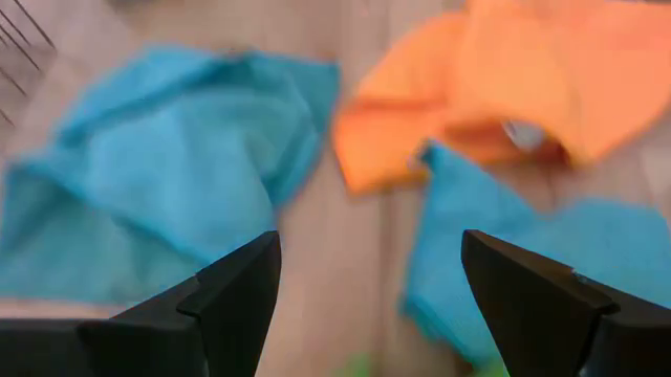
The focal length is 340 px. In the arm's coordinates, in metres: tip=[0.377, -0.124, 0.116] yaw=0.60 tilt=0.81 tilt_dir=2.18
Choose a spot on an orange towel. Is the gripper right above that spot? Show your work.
Orange towel: pixel (556, 64)
Where the gripper would land: (356, 307)
Error right in the image ≈ 0.149 m
Error up in the image ≈ 0.163 m
Image right, in the arm's axes = (cos(yaw), sin(yaw)) = (cos(0.60), sin(0.60)) = (0.825, 0.565)
Image up, in the arm's axes = (-sin(yaw), cos(yaw)) = (-0.565, 0.825)
Move = error right × image right + error up × image up = 0.149 × (0.825, 0.565) + 0.163 × (-0.565, 0.825) = (0.031, 0.219) m
Goal = tip + move = (0.377, -0.124) + (0.031, 0.219) = (0.408, 0.095) m
Distance to move = √(0.031² + 0.219²) = 0.221 m
Lined up (within 0.02 m)? 0.221 ≥ 0.02, so no
